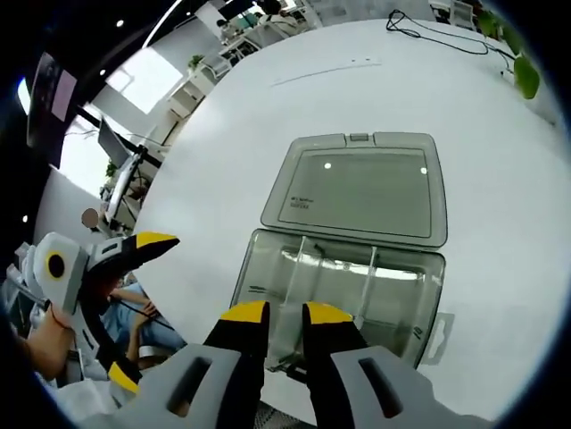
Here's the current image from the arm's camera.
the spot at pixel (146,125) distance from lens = 3288mm
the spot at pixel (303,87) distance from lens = 322mm
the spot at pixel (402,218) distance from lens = 130mm
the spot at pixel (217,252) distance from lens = 253mm
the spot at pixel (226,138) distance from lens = 377mm
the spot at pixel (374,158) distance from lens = 166mm
